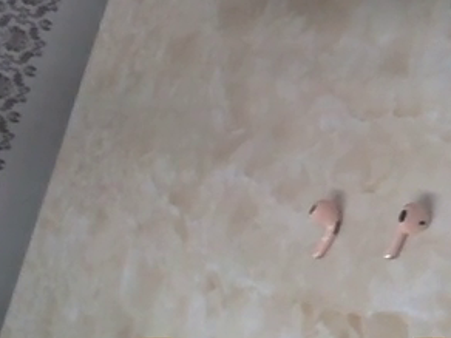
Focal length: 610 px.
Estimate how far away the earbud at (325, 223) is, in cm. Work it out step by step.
True span ≈ 2.8 cm
Edge pixels: (324, 199), (327, 248)
Apparent span = √((327 - 324)² + (248 - 199)²) = 49 px
Distance = focal length × true span / apparent span = 610 × 2.8 / 49 = 34.9 cm
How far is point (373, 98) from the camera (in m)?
0.349
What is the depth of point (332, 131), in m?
0.366
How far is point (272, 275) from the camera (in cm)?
37.0
